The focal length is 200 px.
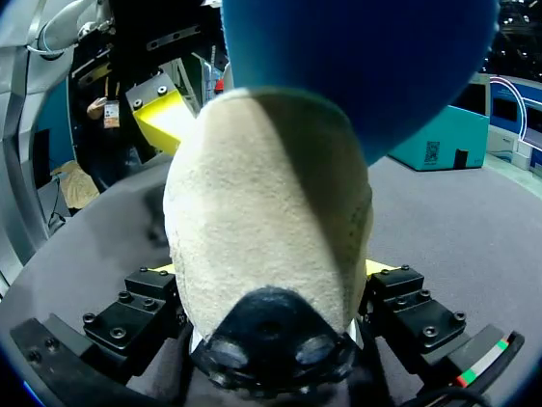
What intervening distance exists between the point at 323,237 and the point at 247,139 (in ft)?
0.11

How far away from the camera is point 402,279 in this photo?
0.07 m

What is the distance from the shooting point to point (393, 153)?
1.289 feet

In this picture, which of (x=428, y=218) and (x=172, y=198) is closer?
(x=172, y=198)

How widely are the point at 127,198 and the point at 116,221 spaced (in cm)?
7.9

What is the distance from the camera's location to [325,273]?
55 millimetres

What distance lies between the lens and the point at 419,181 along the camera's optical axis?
28.2cm

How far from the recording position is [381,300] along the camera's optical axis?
67 mm

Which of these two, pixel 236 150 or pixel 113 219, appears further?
pixel 113 219

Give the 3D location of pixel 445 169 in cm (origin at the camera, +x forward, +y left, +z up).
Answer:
(31.9, -37.6, 6.3)

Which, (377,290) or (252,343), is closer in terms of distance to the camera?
(252,343)

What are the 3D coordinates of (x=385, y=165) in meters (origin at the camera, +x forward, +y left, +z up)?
(0.363, -0.231, 0.073)

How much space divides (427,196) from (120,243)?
15.87 inches

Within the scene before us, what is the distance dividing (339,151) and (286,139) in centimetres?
1.6

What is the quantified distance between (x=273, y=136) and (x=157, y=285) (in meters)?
0.07

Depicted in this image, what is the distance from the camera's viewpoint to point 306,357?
4.8 cm

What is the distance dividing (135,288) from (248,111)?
0.268 feet

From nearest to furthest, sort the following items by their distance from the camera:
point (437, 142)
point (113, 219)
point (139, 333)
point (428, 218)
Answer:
point (139, 333), point (428, 218), point (113, 219), point (437, 142)

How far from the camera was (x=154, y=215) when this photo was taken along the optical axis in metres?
0.23

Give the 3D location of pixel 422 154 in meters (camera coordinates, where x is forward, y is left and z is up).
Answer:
(0.303, -0.290, 0.086)

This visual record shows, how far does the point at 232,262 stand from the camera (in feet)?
0.18

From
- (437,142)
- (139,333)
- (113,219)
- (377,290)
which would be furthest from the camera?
(437,142)

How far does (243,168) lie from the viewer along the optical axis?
5.3cm
